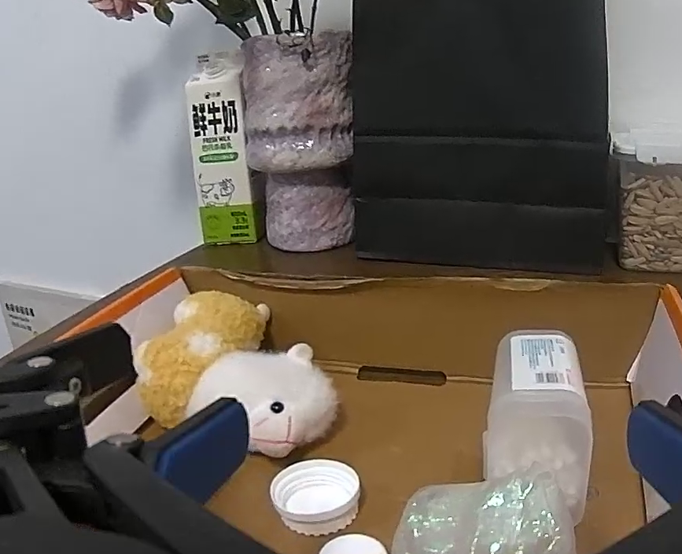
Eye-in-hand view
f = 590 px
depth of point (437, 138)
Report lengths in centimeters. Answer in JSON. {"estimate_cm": 55.4}
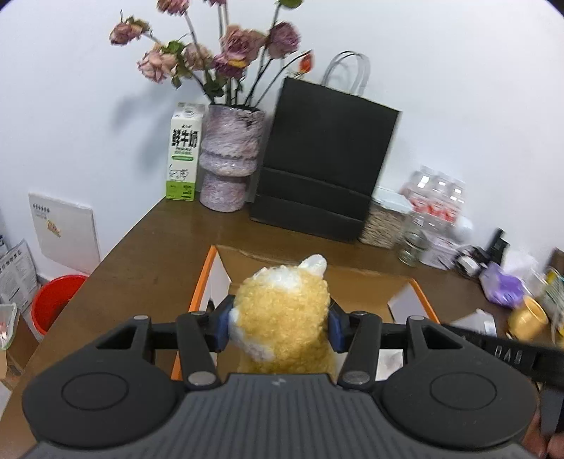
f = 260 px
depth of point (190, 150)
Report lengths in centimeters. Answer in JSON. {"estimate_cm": 56.0}
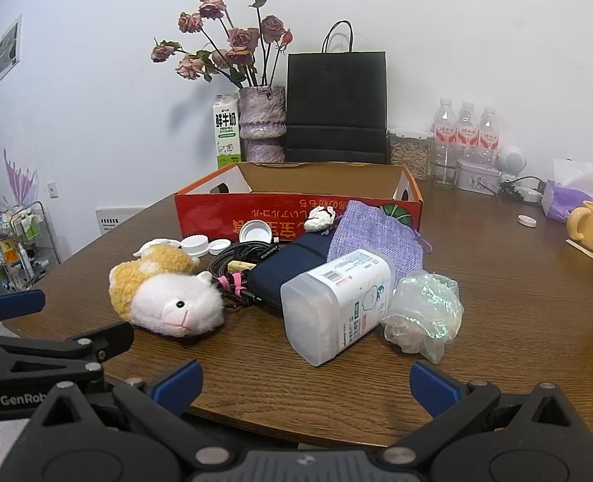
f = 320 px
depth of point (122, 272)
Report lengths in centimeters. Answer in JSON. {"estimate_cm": 26.3}
